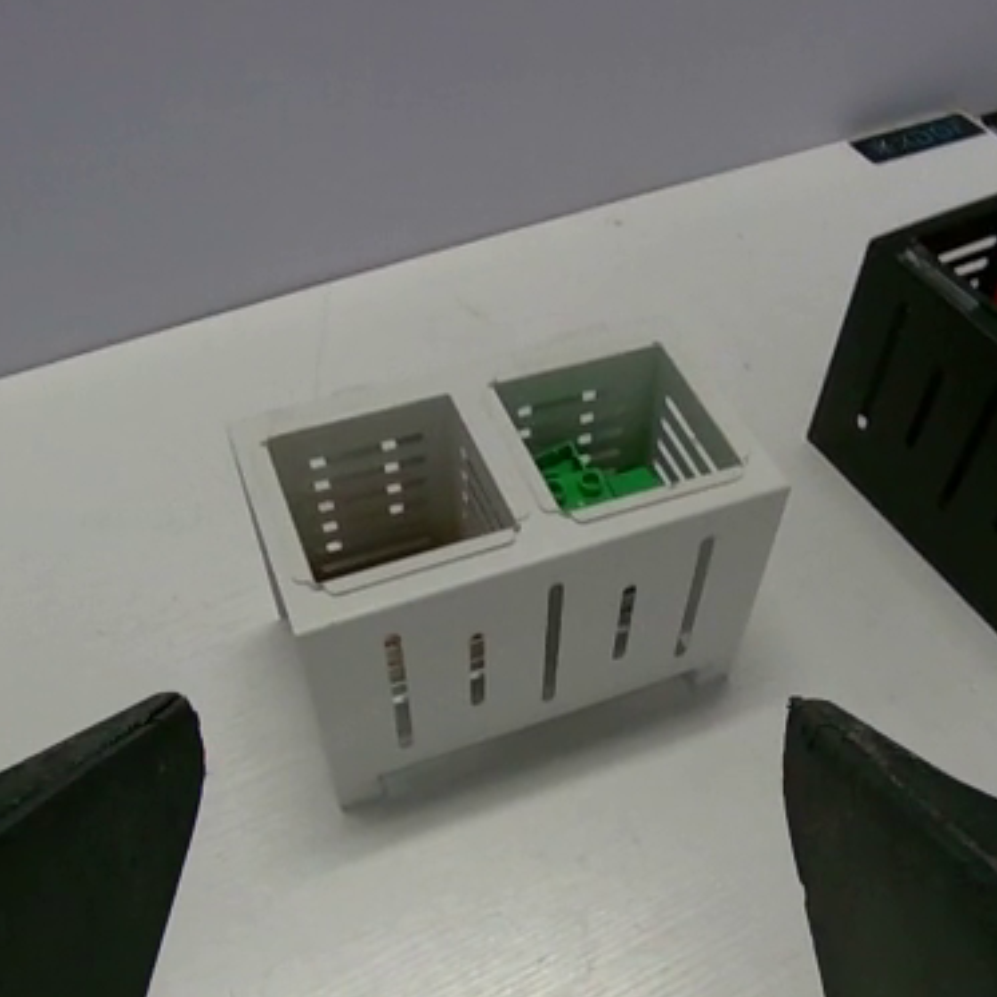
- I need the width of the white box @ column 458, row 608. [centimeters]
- Around 18.7 cm
